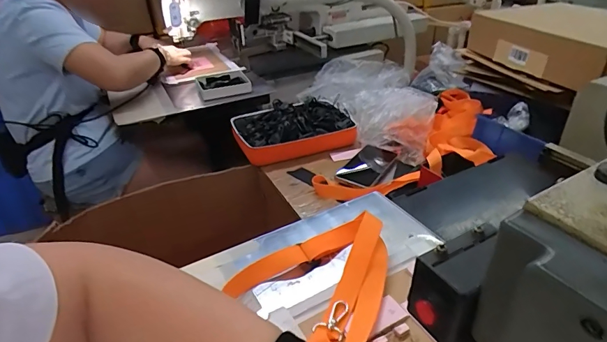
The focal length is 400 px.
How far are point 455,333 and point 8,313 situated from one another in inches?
11.21

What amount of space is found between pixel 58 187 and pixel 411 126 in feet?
3.108

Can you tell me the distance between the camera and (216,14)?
111.3cm

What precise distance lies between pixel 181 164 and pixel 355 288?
869 mm

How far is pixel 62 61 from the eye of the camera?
34.34 inches

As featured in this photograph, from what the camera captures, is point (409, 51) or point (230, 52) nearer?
point (409, 51)

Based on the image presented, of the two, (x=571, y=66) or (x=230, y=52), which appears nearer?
(x=571, y=66)

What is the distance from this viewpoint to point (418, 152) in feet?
2.761

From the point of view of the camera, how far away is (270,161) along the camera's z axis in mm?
841

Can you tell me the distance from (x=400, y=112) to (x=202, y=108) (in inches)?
18.66

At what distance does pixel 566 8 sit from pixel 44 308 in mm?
998

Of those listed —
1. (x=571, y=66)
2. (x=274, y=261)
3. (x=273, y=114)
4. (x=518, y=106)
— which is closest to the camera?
(x=274, y=261)

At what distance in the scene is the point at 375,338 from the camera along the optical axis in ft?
1.276

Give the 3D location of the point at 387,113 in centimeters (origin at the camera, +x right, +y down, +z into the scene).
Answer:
(18.5, -12.7, 87.5)

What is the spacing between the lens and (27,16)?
32.52 inches

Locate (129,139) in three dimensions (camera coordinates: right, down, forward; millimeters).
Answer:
(-532, -97, 1213)

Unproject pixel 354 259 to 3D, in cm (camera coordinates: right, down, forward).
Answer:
(5.6, 9.9, 44.1)

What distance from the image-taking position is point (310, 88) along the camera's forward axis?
1048 millimetres

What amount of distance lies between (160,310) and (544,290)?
0.261 meters

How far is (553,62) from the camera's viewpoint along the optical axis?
0.742 meters

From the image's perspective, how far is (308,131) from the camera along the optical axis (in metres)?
0.884

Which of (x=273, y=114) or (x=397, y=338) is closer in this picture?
(x=397, y=338)

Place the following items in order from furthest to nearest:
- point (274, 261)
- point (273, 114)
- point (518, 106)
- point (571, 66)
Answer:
1. point (273, 114)
2. point (518, 106)
3. point (571, 66)
4. point (274, 261)
